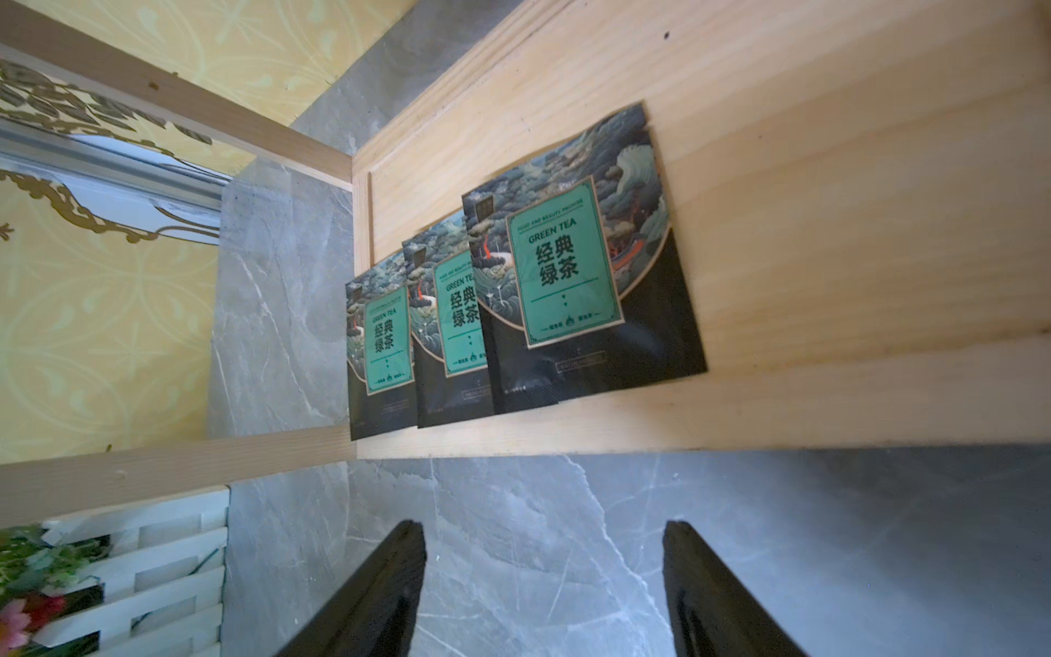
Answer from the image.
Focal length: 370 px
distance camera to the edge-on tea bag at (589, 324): 13.1 cm
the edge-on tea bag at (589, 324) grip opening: 8.1 cm
